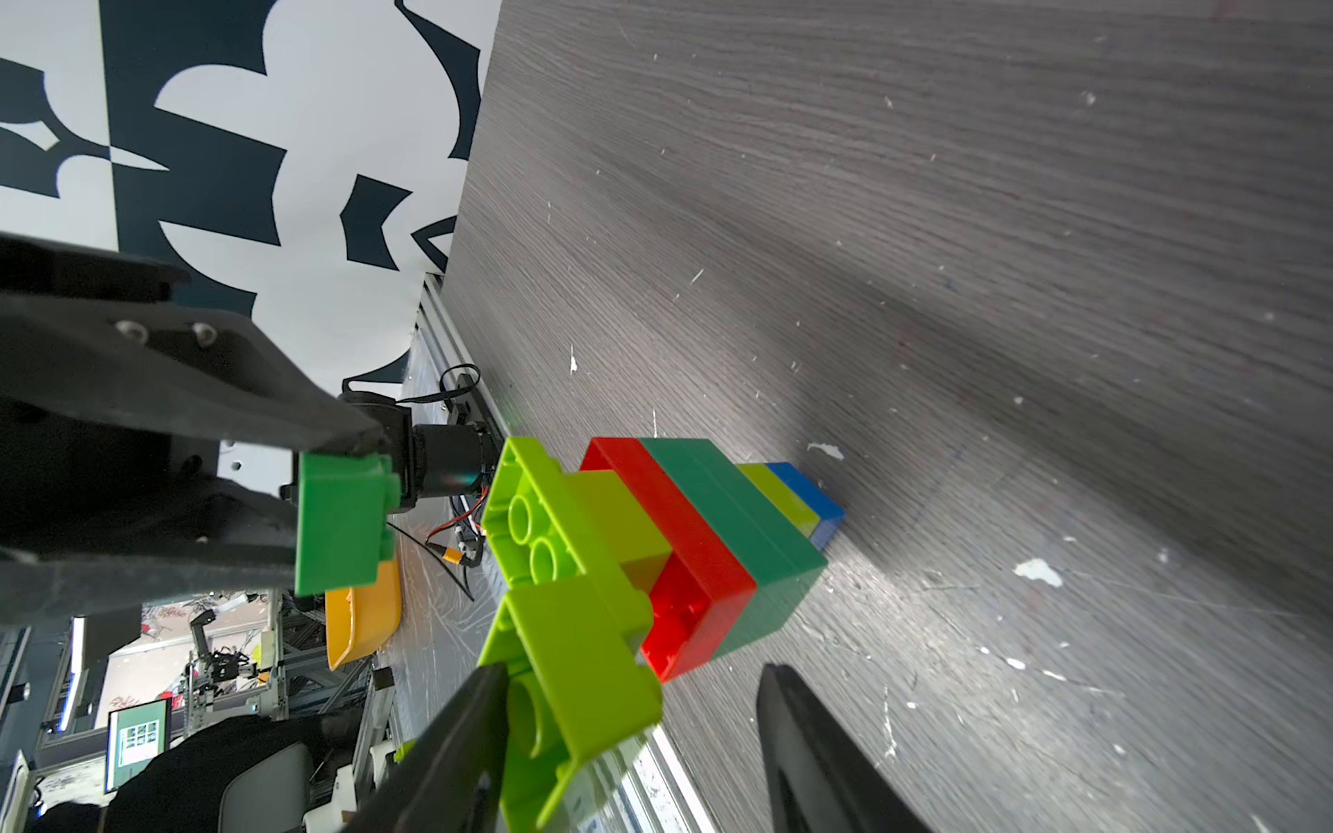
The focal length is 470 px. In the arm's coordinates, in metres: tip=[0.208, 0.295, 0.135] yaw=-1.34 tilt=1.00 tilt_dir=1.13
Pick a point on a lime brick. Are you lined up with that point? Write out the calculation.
Lime brick: pixel (577, 664)
Going straight down, the gripper lands at: (645, 686)
Error right in the picture ≈ 0.000 m
Error up in the picture ≈ 0.007 m
Picture right, in the arm's axes = (cos(yaw), sin(yaw)) = (cos(-1.34), sin(-1.34)) = (0.229, -0.973)
Picture up, in the arm's axes = (-sin(yaw), cos(yaw)) = (0.973, 0.229)
Move = error right × picture right + error up × picture up = 0.000 × (0.229, -0.973) + 0.007 × (0.973, 0.229) = (0.007, 0.002) m
New position = tip + move = (0.208, 0.295) + (0.007, 0.002) = (0.215, 0.297) m
Distance to move = √(0.007² + 0.002²) = 0.007 m
Lined up (within 0.02 m)? 0.007 < 0.02, so yes
